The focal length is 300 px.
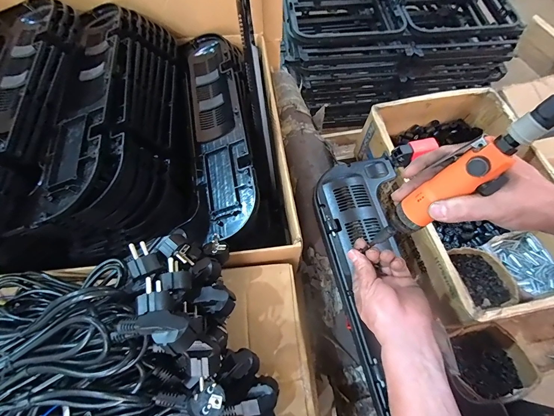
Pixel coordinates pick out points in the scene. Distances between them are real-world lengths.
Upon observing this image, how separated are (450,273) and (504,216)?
0.298 m

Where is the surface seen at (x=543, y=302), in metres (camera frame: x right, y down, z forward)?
(0.476, 0.169, 0.528)

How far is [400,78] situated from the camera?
4.526 feet

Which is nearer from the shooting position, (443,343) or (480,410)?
(480,410)

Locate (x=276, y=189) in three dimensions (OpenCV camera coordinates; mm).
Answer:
(-1, -36, 592)

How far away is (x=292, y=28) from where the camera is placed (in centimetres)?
126.8

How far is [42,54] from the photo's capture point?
1.574 ft

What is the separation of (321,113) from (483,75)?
1.270 m

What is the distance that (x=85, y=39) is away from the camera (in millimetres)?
609

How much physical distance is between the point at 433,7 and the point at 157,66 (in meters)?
1.789

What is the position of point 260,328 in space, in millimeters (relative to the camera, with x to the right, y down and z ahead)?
(-25, 183, 449)

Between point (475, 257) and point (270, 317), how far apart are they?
52.5 cm

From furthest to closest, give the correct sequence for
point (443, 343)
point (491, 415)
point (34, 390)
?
point (443, 343)
point (491, 415)
point (34, 390)

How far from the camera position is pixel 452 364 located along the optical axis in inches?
23.08

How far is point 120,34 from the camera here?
0.544 meters

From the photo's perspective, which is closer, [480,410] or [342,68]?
[480,410]

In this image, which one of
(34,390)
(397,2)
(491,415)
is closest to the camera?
(34,390)

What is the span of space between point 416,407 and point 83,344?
360 mm

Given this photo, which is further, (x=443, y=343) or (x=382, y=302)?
(x=443, y=343)

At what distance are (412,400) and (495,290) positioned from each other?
1.509 feet

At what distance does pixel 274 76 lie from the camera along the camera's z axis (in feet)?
2.520

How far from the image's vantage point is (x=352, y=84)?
1466mm

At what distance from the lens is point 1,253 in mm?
433
